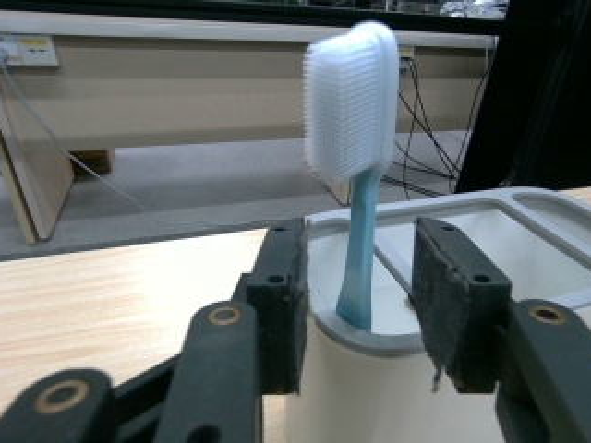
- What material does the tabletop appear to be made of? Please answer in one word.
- Wood
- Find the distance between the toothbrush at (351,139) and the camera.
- approx. 79 millimetres
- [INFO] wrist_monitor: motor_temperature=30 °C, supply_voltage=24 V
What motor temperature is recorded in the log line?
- The recorded motor temperature is 30 °C.
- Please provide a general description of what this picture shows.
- A dark two-fingered gripper is positioned around a toothbrush standing in a divided holder on a table, with an office-like area in the background.
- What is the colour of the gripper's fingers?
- The gripper's fingers are black.
